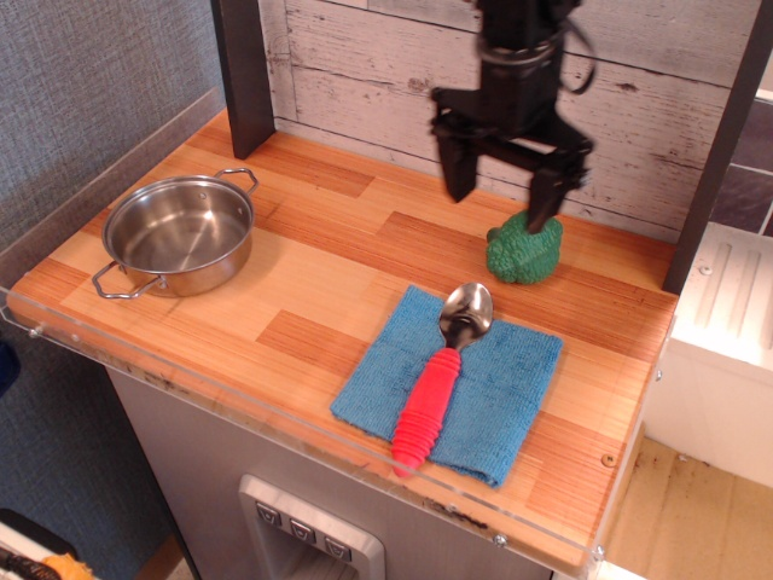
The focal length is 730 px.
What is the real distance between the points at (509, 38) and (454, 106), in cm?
6.2
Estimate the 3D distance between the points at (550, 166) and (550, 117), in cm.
2.9
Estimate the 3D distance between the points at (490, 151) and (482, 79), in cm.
4.9
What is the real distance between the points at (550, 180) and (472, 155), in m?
0.070
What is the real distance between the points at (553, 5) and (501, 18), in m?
0.026
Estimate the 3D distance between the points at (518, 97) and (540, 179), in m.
0.048
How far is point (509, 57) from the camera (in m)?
0.368
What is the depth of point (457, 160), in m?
0.443
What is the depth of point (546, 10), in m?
0.361
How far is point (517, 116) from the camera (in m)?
0.394
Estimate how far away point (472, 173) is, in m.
0.468
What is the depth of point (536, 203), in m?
0.419
